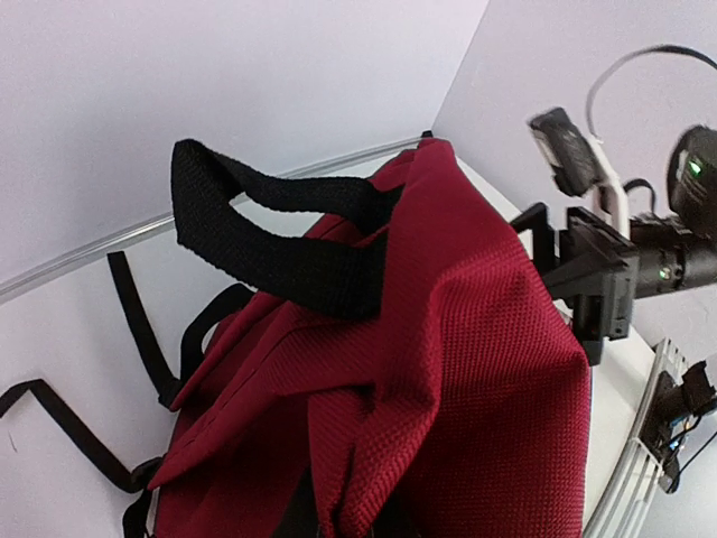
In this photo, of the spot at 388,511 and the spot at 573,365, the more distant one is the spot at 573,365.
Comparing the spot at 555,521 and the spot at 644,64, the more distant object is the spot at 644,64.
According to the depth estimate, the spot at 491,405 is 9 cm from the camera.
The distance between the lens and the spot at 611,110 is 57 cm.
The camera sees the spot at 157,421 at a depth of 35 cm.
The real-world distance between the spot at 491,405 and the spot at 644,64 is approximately 74 cm.
